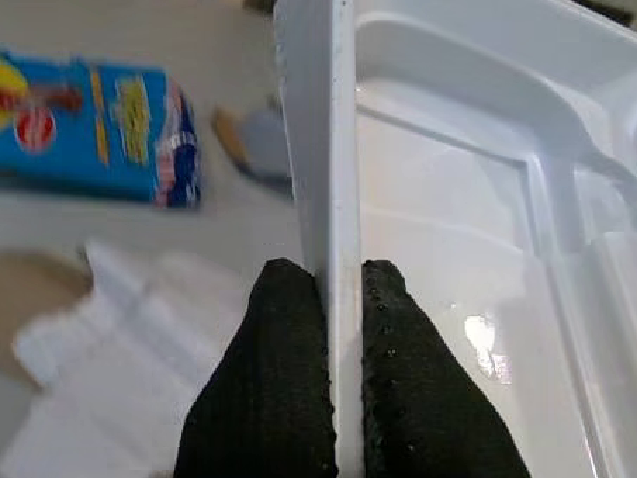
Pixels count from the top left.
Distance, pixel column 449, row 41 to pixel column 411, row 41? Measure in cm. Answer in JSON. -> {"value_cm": 1.0}
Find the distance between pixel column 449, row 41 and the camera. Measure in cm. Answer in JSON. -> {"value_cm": 14.6}
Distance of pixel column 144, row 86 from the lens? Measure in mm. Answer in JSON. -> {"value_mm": 328}
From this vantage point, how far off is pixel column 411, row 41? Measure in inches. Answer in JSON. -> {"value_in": 5.7}
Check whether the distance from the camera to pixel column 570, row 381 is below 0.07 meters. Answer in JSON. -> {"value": false}
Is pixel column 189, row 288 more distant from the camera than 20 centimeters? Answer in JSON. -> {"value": true}
